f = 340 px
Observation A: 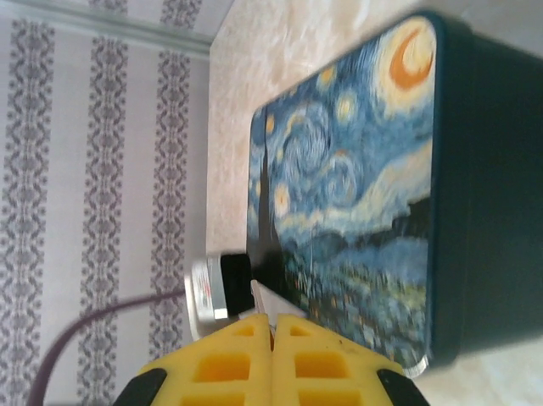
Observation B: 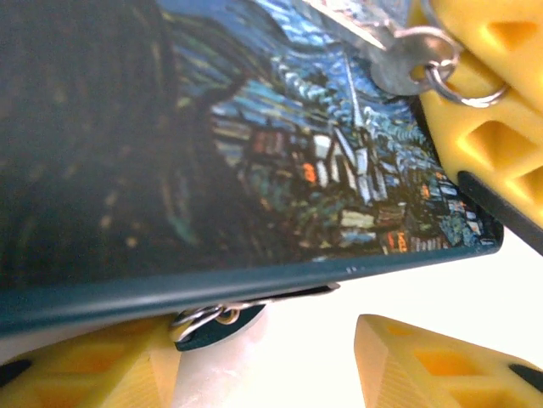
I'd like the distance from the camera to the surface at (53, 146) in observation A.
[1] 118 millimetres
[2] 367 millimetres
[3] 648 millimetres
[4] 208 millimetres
3
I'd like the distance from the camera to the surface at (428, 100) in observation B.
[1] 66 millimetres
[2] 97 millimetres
1
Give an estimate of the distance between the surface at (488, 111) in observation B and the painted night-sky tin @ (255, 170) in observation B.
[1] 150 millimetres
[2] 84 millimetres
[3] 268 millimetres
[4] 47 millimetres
4
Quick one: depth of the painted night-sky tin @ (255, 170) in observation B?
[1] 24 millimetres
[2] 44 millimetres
2
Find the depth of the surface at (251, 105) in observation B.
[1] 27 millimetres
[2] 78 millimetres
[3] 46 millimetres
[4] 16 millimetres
3
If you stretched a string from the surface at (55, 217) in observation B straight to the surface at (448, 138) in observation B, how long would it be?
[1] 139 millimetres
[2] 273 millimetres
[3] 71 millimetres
3
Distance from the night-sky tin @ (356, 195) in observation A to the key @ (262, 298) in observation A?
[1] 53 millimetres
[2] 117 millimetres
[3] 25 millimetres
2
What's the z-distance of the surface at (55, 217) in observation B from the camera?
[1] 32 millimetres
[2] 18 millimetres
1
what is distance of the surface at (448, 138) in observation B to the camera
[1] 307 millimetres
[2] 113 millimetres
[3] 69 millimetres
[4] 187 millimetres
3
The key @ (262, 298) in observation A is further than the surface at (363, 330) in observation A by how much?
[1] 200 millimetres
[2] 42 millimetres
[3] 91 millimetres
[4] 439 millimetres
3
